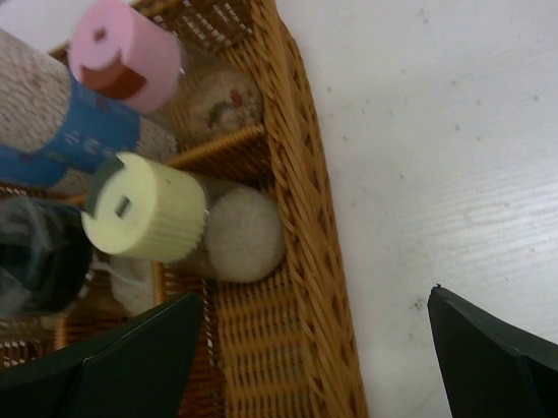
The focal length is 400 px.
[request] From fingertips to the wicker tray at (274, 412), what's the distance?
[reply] Roughly 134 millimeters.
